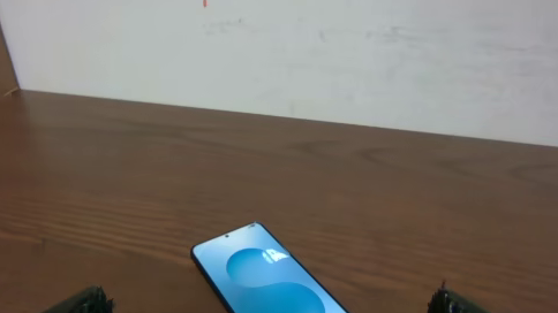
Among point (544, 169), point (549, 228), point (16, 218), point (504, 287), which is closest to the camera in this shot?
point (504, 287)

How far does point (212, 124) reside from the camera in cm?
57.7

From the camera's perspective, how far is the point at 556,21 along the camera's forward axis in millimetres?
521

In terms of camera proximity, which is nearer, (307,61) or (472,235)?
(472,235)

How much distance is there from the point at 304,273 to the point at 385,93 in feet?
1.166

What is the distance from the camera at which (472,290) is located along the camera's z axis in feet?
1.032

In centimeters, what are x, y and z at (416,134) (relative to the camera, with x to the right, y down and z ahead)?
(21.5, -3.5, 59.1)

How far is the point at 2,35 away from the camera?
2.035 ft

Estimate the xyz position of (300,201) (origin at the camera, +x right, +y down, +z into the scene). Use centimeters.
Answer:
(2.3, 5.0, 41.2)

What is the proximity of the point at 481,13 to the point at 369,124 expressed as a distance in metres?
0.213

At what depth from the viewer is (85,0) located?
22.69 inches

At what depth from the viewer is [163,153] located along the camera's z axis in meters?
0.492

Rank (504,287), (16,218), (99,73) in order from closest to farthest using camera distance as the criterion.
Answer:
(504,287) < (16,218) < (99,73)

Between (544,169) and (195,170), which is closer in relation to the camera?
(195,170)

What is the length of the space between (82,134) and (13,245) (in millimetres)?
229

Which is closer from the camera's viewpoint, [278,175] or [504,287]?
[504,287]

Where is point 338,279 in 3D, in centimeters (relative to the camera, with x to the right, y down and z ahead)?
(5.1, 10.6, 31.9)

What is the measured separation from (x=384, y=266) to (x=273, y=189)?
154mm

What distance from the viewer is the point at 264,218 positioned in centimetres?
38.4

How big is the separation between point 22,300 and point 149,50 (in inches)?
16.77

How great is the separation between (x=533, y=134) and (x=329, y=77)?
33.6cm

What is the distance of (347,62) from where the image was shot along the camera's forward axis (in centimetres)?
56.4

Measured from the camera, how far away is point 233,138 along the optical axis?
1.777 ft
